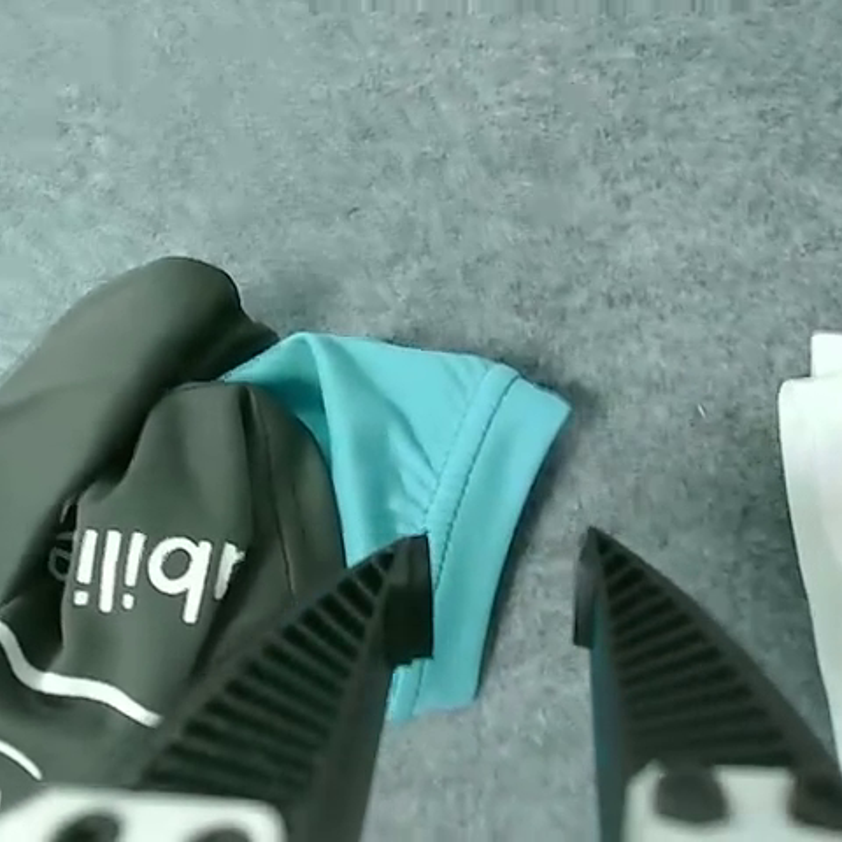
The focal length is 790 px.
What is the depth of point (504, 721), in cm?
22.6
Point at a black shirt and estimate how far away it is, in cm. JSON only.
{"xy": [93, 509], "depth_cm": 19.1}
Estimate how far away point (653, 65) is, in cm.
28.4
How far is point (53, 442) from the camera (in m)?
0.20
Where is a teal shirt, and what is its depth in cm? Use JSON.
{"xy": [427, 456], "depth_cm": 22.0}
